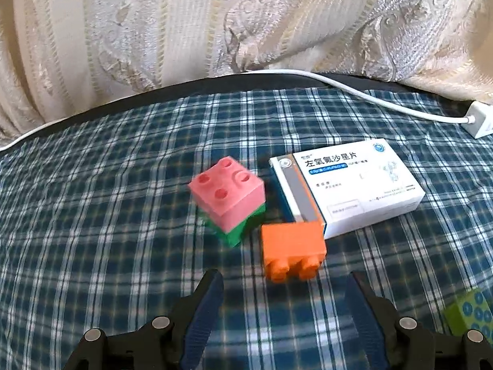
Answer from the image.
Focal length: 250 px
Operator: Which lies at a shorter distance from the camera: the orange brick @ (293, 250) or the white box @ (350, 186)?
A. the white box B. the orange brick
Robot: B
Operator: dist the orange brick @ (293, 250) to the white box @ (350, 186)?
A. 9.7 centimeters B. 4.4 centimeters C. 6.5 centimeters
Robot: C
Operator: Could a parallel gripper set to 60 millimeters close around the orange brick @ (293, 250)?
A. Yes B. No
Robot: A
